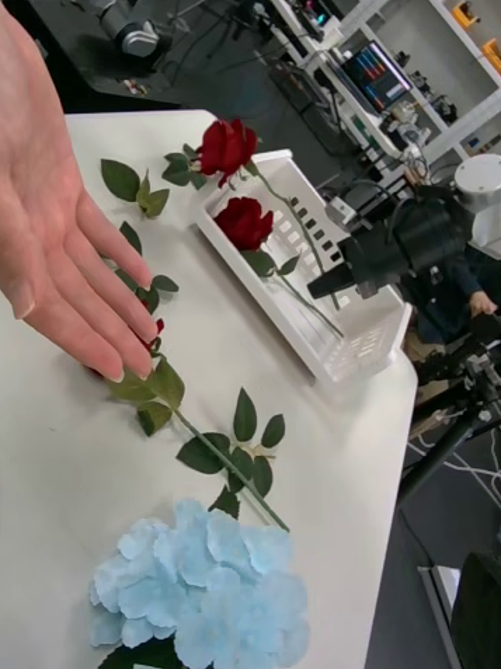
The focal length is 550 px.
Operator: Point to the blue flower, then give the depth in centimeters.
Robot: <212, 599>, 37.5 cm
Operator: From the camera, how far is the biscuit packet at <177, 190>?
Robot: not found
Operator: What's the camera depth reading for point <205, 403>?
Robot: about 62.9 cm
